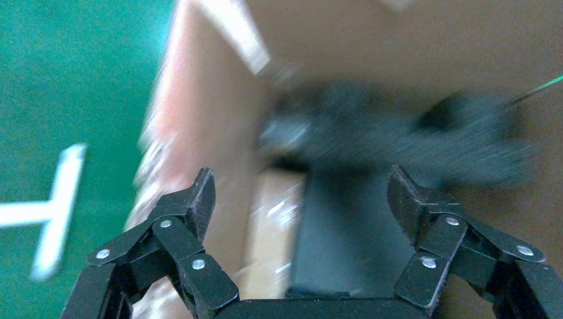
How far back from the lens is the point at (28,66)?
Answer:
39 cm.
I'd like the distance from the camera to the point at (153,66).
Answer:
37 cm.
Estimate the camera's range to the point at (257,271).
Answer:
34 cm.
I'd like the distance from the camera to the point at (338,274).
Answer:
33 cm.
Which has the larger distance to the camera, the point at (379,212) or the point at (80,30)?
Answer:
The point at (80,30).
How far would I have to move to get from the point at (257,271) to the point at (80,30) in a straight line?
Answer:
39 cm.
